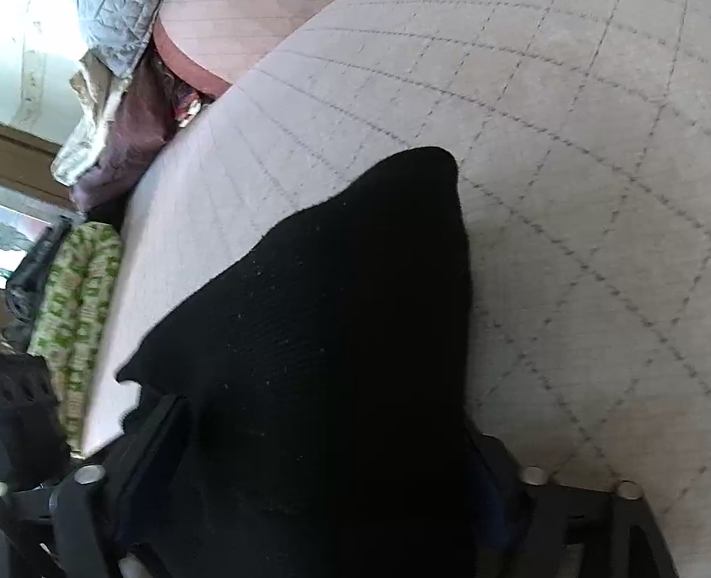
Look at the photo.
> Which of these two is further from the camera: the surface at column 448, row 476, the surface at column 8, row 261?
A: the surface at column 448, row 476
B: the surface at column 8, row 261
B
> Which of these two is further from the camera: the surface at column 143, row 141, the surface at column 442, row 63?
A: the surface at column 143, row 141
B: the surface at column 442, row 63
A
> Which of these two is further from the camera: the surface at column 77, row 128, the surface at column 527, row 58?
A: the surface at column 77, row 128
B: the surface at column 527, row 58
A
